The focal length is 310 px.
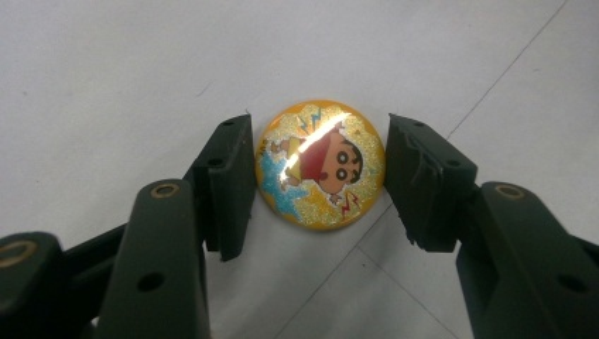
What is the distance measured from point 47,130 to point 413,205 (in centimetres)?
12.4

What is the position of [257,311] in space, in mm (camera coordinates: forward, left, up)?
(100, 14, -46)

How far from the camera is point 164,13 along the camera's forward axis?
0.113 meters

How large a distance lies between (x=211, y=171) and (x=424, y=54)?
0.090 m

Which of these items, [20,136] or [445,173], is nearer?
[445,173]

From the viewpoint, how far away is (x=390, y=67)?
112 millimetres

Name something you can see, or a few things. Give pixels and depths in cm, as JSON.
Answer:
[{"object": "badge", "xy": [319, 164], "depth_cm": 10.1}]

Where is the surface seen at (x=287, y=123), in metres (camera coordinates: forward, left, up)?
(0.103, 0.004, 0.016)

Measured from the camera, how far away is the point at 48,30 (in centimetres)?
11.2

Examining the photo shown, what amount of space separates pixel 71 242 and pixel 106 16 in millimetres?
82

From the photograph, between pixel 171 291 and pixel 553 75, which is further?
pixel 553 75

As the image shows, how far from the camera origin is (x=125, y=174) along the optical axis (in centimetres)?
10.5

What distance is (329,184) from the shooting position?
3.95 inches

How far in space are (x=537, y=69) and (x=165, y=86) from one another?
0.449ft

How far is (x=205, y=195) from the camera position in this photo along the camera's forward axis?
0.245 ft

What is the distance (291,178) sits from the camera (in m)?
0.101

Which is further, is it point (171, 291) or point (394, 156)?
point (394, 156)

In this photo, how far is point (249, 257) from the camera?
0.102 m
